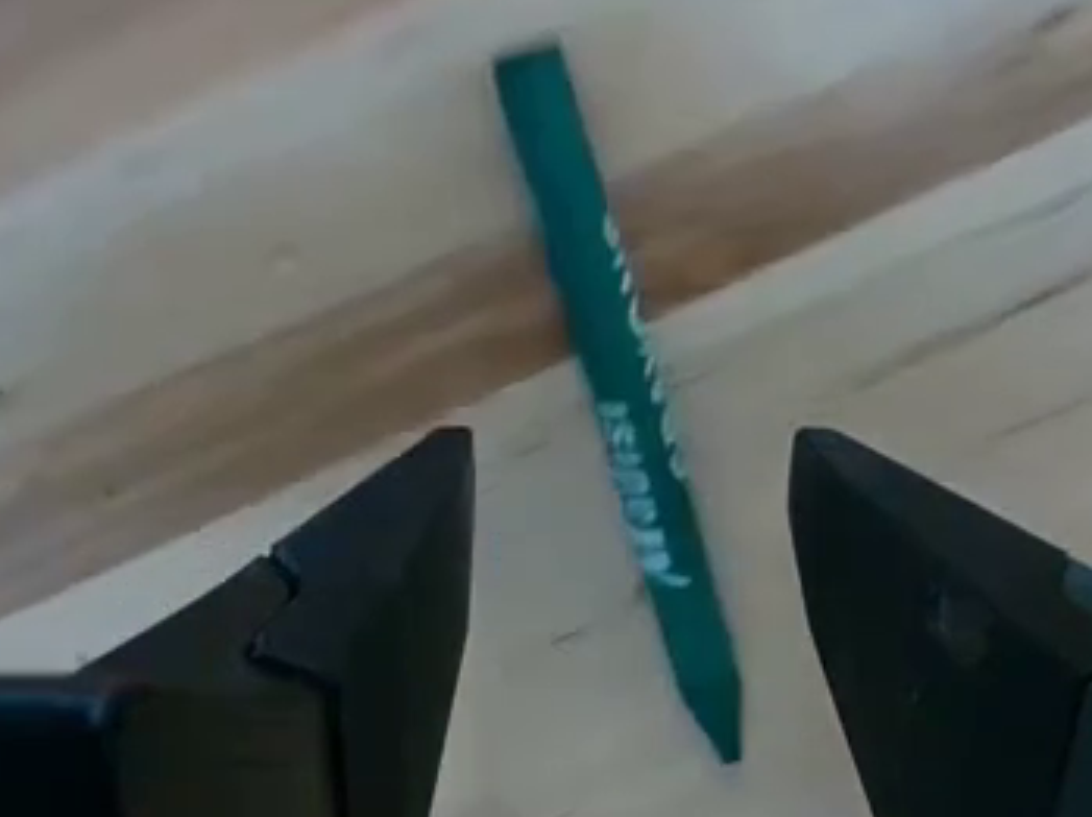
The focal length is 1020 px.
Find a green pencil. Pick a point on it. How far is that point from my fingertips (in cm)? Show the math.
Where the fingertips would meet: pixel (651, 480), depth ≈ 11.0 cm
Green pencil: pixel (533, 79), depth ≈ 10.9 cm
Forward = object depth − fingertip depth = 10.9 − 11.0 = -0.1 cm
Right of the fingertips ≈ -1.3 cm
Down from the fingertips ≈ -4.3 cm
Distance = √(forward² + right² + down²) = √((-0.1)² + (-1.3)² + (-4.3)²) = 4.5 cm
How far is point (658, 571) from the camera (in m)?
0.120
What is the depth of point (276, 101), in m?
0.110
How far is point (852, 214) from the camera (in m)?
0.115
